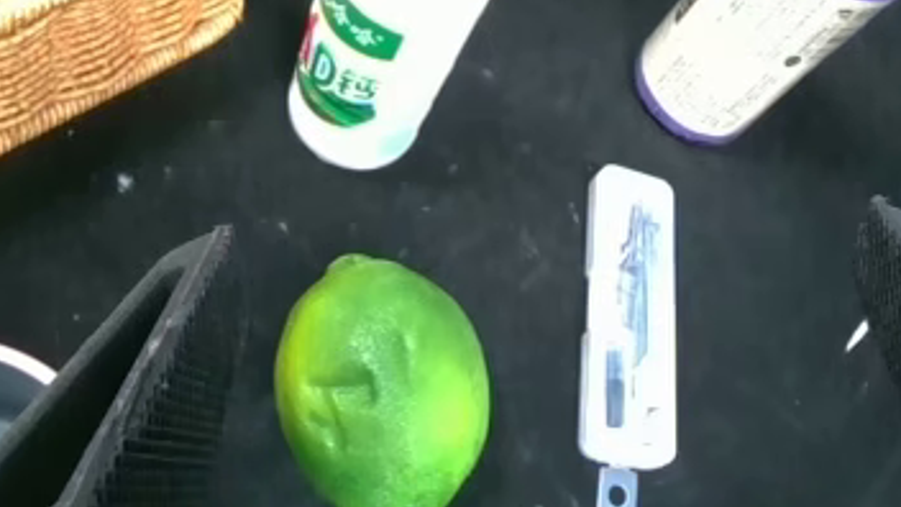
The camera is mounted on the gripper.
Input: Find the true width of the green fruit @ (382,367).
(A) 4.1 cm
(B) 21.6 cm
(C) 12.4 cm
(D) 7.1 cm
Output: D
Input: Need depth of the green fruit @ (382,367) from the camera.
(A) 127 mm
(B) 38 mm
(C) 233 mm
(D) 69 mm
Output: C
